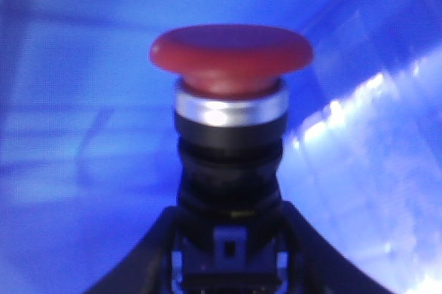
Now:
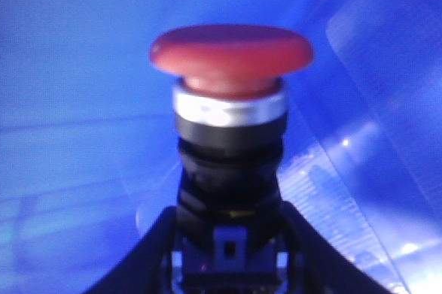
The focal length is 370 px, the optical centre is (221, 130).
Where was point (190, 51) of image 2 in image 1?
moved
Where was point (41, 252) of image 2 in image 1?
[101, 171]
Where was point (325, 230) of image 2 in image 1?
[383, 152]
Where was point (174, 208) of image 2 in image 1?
on the gripper
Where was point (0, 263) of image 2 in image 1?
[66, 175]
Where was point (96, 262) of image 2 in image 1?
[147, 188]
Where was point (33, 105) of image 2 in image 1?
[143, 4]
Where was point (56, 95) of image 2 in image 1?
out of view
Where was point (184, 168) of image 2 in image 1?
on the gripper
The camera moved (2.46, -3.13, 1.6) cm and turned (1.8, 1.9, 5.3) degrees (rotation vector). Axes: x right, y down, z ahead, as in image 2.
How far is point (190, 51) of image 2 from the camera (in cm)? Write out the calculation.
Same point in image 1: it moved, so can't triangulate
Estimated depth ≈ 7.9 cm
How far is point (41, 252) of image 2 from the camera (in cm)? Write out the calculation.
Same point in image 1: (101, 171)
Lens distortion: small
Corrected for the turn = (101, 171) rotated by (-1.8, -1.9, -5.3) degrees = (92, 195)
Shift in y = 195 − 252 = -57 px
Pixels from centre = 195 − 130 = 65 px
Depth = (focal length × move down − pixels from centre × move ahead) / shift = (370 × (-3.13) − 65 × 1.6) / (-57) = (-1158.1 − 104) / (-57) = -1262.1 / (-57) = 22.1 cm
